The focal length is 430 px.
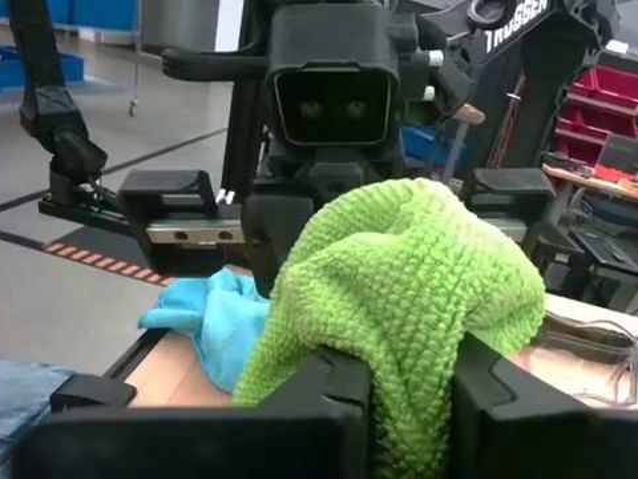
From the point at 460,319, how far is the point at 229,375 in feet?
1.149

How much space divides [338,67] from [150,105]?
4.868 metres

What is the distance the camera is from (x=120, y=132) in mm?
3534

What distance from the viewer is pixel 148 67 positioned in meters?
5.281

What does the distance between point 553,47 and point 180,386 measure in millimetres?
496

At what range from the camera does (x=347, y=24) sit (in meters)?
0.165

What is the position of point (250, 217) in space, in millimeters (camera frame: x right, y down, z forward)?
(-27, -9, 176)

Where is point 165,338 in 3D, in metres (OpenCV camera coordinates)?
(-0.156, 0.101, 0.452)

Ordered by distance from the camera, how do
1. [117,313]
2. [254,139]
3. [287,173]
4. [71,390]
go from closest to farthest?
[287,173] < [71,390] < [254,139] < [117,313]

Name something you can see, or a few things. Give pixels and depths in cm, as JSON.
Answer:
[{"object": "towel", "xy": [392, 366], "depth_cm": 7.3}]

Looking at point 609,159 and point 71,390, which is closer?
point 71,390

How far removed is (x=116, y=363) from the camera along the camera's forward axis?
0.412 metres

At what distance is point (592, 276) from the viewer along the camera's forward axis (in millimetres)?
1877

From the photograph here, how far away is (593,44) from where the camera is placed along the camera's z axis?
0.415 meters

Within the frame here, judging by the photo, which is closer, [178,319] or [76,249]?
[178,319]

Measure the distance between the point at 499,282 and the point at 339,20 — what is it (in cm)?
12.7

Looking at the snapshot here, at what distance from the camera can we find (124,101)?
4.377 metres

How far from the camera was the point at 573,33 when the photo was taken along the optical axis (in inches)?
16.24
